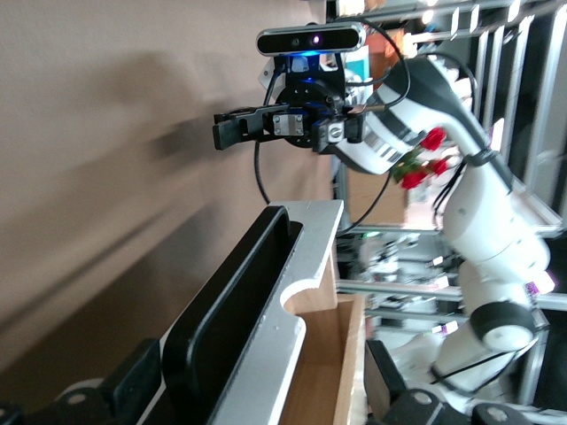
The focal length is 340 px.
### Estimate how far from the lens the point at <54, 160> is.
Along the camera's viewing axis, the point at <54, 160> is 24.8cm out.

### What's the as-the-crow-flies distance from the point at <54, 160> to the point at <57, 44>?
A straight line from the point at <54, 160> to the point at <57, 44> would be 8.5cm long.

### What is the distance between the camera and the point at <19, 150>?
The estimated depth of the point at <19, 150> from the camera is 22.5cm.

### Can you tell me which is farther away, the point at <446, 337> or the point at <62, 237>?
Between the point at <446, 337> and the point at <62, 237>, the object deeper in the scene is the point at <446, 337>.

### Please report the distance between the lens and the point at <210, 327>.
The camera sees the point at <210, 327> at a depth of 16.2cm.

